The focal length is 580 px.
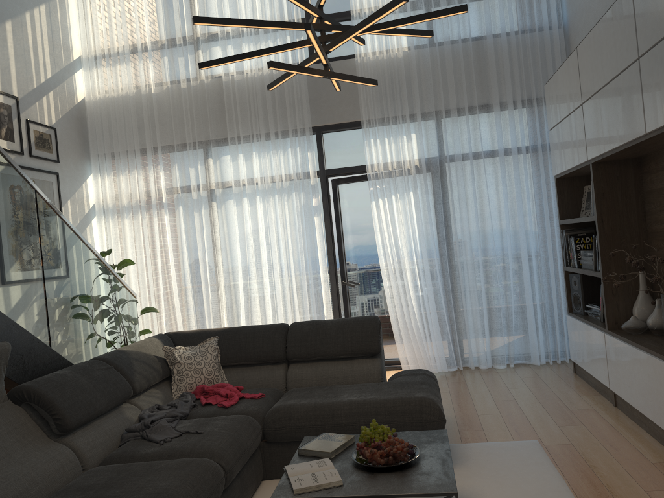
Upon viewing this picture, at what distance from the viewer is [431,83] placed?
211 inches

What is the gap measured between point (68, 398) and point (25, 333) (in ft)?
1.58

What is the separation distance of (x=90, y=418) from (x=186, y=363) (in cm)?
96

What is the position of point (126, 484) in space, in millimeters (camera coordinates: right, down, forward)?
(-814, 932, 2275)

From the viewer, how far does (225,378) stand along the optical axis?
3900 mm

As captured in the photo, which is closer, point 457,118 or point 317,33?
point 457,118

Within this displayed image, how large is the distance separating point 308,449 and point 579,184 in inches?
138

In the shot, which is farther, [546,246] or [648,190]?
[546,246]

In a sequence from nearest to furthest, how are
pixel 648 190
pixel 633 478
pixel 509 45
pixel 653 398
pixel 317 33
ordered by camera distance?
pixel 633 478 → pixel 653 398 → pixel 648 190 → pixel 509 45 → pixel 317 33

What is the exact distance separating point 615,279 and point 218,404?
2735 millimetres

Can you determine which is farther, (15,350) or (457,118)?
(457,118)

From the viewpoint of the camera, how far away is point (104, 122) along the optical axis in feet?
19.1

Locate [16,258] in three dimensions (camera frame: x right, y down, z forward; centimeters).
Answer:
(-167, 5, 305)

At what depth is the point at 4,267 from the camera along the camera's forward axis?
2952mm

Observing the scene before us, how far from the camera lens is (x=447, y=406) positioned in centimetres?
432

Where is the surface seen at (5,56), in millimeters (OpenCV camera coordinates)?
(-2748, -1623, 4839)

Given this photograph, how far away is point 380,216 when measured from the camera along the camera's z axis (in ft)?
17.6

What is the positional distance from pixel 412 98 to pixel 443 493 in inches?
163

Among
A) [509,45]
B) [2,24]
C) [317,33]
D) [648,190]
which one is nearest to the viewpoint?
[648,190]

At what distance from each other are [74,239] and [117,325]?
72 centimetres

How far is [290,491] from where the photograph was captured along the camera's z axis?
2.22 meters

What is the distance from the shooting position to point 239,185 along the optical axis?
5.66 m

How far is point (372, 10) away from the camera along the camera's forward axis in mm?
5539
